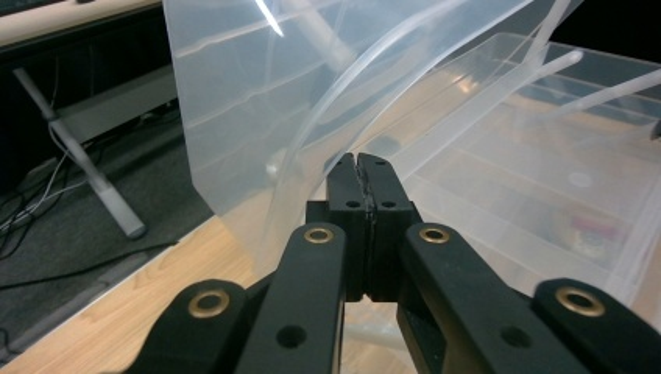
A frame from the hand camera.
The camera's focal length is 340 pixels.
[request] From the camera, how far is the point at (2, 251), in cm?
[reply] 129.2cm
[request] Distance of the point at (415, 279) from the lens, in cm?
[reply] 7.4cm
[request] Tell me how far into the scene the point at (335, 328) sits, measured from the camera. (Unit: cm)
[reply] 5.4cm
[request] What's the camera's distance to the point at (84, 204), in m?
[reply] 1.455m
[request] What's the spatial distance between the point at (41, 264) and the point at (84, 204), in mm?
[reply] 303mm
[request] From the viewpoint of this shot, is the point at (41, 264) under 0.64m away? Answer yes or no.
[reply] no
